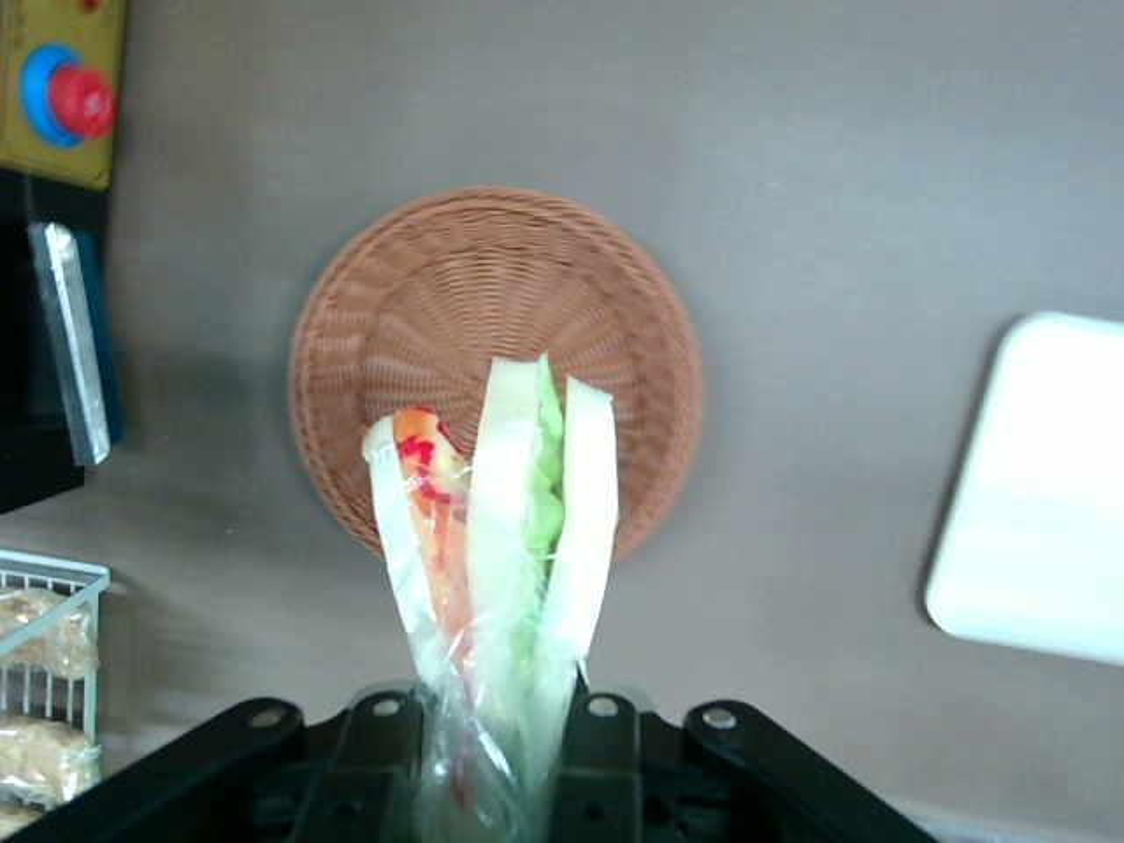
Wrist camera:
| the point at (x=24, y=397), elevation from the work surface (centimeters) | 7.3 |
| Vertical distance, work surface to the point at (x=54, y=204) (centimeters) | 6.3 |
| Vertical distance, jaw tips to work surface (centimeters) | 38.2 |
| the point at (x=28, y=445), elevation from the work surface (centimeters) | 7.7 |
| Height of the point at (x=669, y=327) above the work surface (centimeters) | 5.4 |
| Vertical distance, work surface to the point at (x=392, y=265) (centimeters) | 2.8 |
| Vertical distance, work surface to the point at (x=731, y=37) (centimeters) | 0.0 |
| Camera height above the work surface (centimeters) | 53.0 |
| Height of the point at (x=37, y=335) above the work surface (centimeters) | 6.9 |
